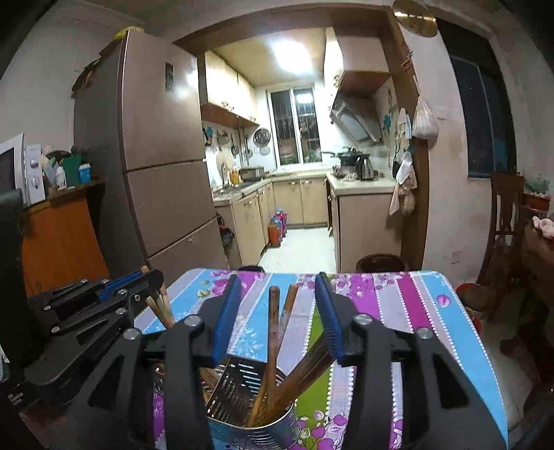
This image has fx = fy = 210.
depth reading for the spot at (423, 83) - 2.7 ft.
depth reading for the spot at (275, 85) - 9.6 ft.
depth reading for the spot at (213, 168) - 7.9 ft.
depth reading for the spot at (427, 107) - 2.8 ft.
depth reading for the spot at (274, 176) - 10.0 ft.
depth reading for the spot at (239, 137) - 10.3 ft.
the spot at (296, 124) camera range - 10.3 ft.
